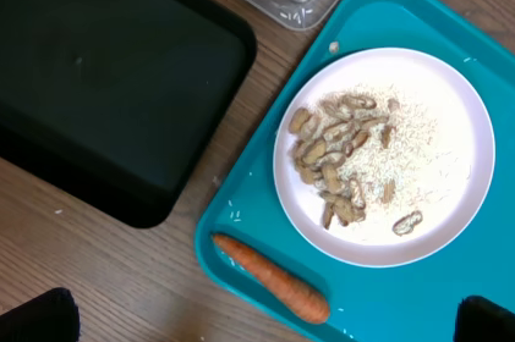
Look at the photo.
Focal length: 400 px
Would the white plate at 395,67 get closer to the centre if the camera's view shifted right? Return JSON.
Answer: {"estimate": "yes"}
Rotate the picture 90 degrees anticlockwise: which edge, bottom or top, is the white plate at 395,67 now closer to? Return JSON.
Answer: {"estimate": "top"}
